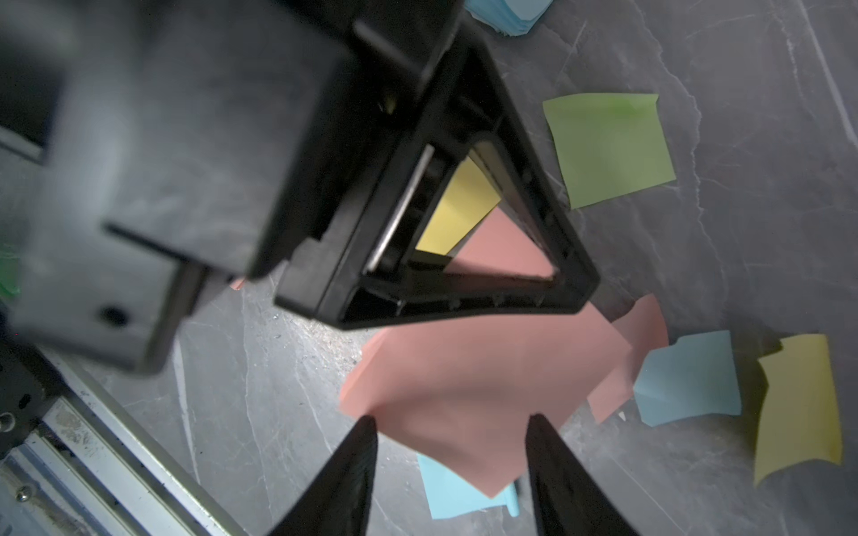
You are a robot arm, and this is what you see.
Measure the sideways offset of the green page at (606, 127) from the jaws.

The TCP must translate sideways to align with the green page at (606, 127), by 4.4 inches to the right.

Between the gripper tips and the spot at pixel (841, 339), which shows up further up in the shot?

The spot at pixel (841, 339) is further up in the shot.

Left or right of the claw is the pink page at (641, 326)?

The side of the gripper that the pink page at (641, 326) is on is the right.

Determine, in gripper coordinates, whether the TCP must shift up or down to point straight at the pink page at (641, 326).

In the gripper frame, pointing straight at the pink page at (641, 326) requires the gripper to move down.

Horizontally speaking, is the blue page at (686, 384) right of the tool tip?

Yes

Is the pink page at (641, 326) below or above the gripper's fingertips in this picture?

The pink page at (641, 326) appears above the gripper's fingertips in the picture.

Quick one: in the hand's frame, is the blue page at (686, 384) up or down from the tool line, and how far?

The gripper's vertical error to the blue page at (686, 384), expressed in its own frame, is 2.6 inches down.

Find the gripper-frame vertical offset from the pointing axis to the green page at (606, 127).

The up/down offset of the green page at (606, 127) from the tool axis, in the gripper's frame, is 2.8 inches up.

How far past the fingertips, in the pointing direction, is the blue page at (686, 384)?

The axial distance from the jaws to the blue page at (686, 384) is 3.1 inches.

